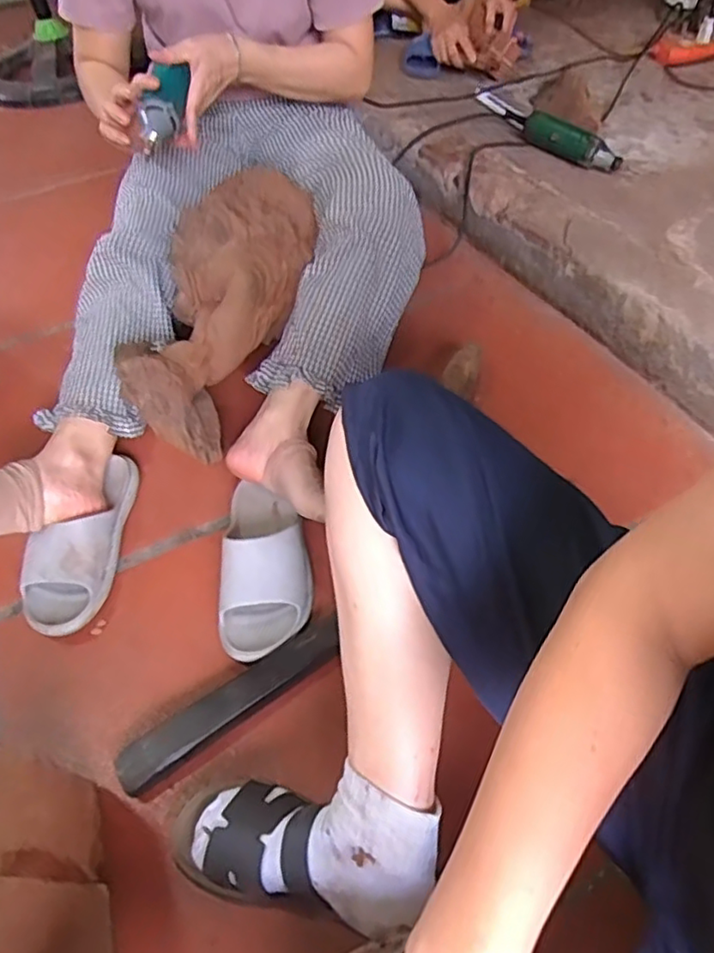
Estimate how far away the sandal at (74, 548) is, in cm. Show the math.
Edges: (111, 455), (63, 637)
Actual size parallel to the image plane: about 23.1 cm
Size in pixels = sqrt((111 - 63)^2 + (637 - 455)^2) = 188 px
Focal length: about 610 px
Distance = focal length * actual size / size in pixels = 610 * 23.1 / 188 = 75.0 cm
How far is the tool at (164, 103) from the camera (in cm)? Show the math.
Edges: (164, 64), (149, 154)
Actual size parallel to the image plane: about 11.8 cm
Size in pixels = sqrt((164 - 149)^2 + (154 - 64)^2) = 91 px
Distance = focal length * actual size / size in pixels = 610 * 11.8 / 91 = 79.1 cm
